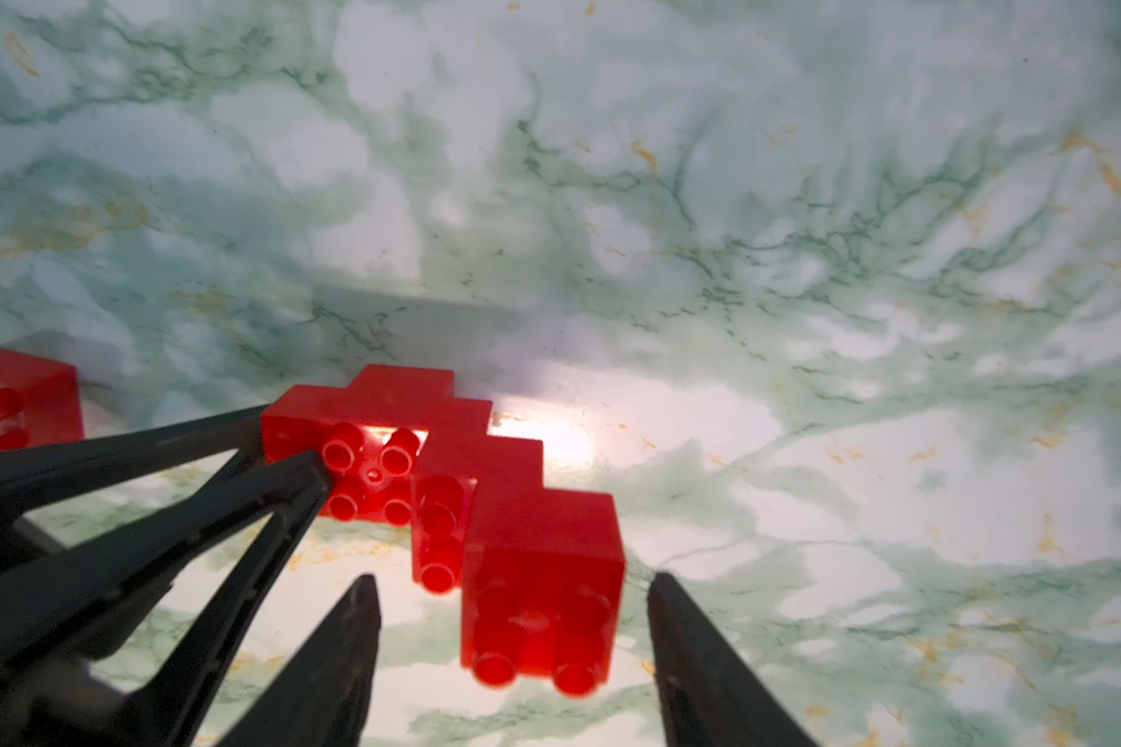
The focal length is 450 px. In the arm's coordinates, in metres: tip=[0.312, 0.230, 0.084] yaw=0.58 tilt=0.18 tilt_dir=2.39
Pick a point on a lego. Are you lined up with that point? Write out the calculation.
Lego: at (3, 397)
Going straight down, the gripper lands at: (505, 600)
Gap right in the image ≈ -0.171 m
Gap up in the image ≈ 0.016 m
Image right, in the arm's axes = (cos(yaw), sin(yaw)) = (cos(0.58), sin(0.58)) = (0.836, 0.548)
Image up, in the arm's axes = (-sin(yaw), cos(yaw)) = (-0.548, 0.836)
Move = gap right × image right + gap up × image up = -0.171 × (0.836, 0.548) + 0.016 × (-0.548, 0.836) = (-0.152, -0.080) m
Goal = tip + move = (0.312, 0.230) + (-0.152, -0.080) = (0.160, 0.150) m
Length of the move = √((-0.152)² + (-0.080)²) = 0.172 m
Lined up (within 0.02 m)? 0.172 ≥ 0.02, so no
